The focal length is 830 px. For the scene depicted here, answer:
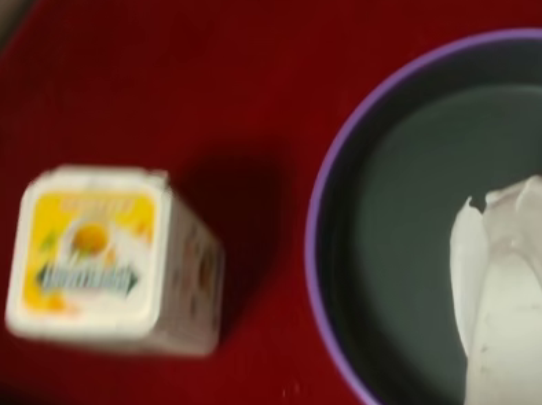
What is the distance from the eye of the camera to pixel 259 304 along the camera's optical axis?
31.6 centimetres

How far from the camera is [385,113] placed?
0.307 meters

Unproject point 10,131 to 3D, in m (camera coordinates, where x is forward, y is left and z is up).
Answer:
(0.344, 0.102, 0.028)

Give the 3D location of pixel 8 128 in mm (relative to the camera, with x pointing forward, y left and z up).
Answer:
(345, 103, 29)

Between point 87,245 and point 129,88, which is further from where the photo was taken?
point 129,88

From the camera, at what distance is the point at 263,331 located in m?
0.314

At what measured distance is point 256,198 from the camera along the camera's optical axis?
12.83 inches

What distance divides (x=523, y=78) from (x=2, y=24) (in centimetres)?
20.9

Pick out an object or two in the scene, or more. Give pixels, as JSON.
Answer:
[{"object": "pan", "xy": [484, 187]}]

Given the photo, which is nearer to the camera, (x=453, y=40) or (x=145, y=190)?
(x=145, y=190)

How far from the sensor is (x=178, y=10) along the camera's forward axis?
0.348 m

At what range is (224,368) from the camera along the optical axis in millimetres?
313

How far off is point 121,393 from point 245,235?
0.074 meters

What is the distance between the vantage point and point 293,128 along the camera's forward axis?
0.331m

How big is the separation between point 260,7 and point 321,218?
0.342ft

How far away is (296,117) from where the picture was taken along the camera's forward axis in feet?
1.089

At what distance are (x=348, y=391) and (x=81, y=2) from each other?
0.626 feet
